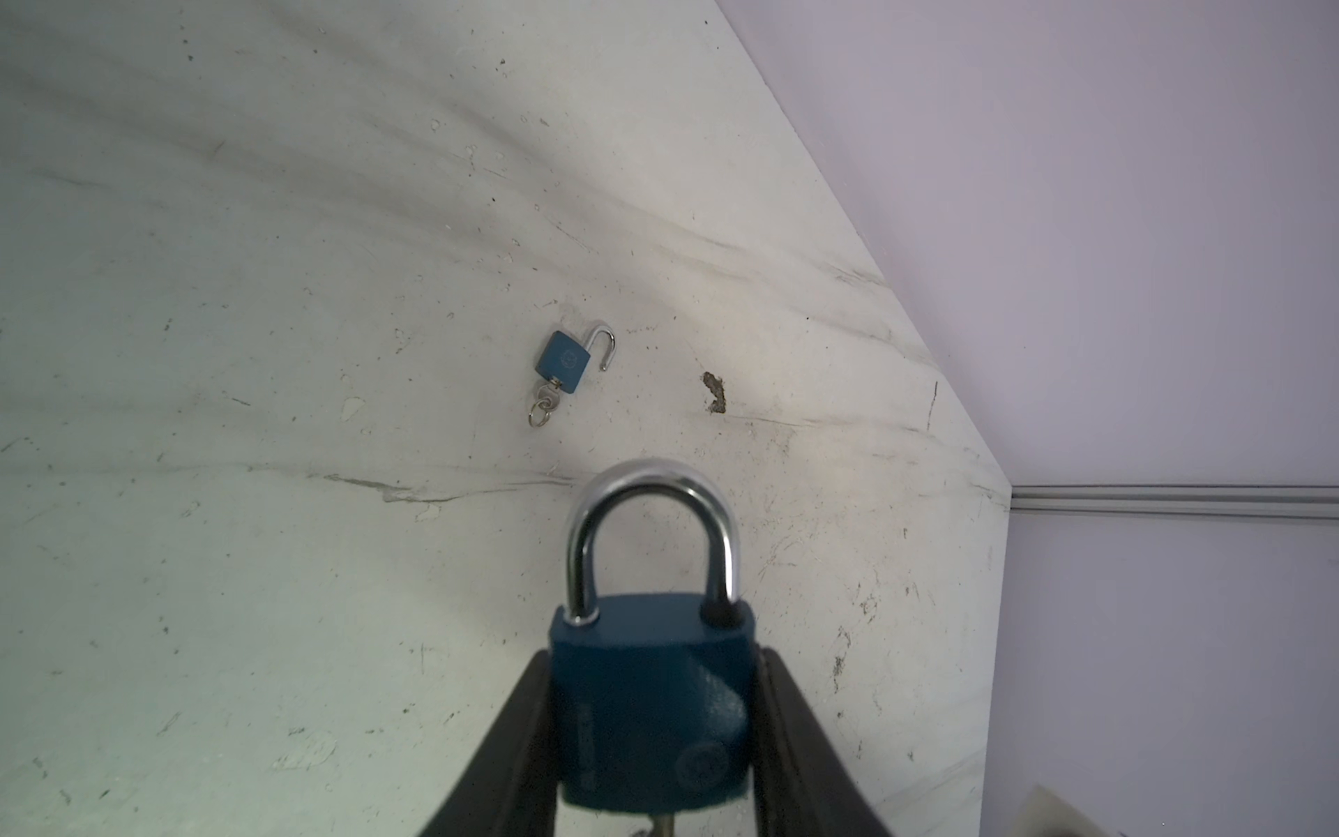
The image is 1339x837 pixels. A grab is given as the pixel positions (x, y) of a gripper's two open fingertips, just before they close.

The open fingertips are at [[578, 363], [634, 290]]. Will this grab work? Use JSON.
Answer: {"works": false, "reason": "finger_hits_object"}

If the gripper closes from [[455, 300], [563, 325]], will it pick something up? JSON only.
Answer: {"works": false, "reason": "slips"}

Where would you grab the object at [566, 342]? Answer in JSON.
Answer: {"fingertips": [[525, 339], [593, 386]]}

